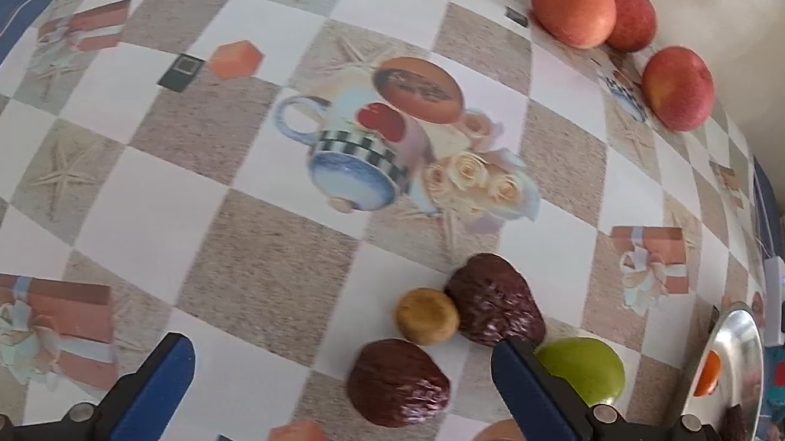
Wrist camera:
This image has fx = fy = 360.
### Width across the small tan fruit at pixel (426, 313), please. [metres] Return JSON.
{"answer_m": 0.024}

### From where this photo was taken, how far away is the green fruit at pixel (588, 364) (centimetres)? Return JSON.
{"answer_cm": 12.7}

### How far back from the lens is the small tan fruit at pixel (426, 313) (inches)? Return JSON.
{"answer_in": 5.3}

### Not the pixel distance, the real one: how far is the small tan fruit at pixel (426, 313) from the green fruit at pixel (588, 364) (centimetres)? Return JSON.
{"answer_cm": 8.5}

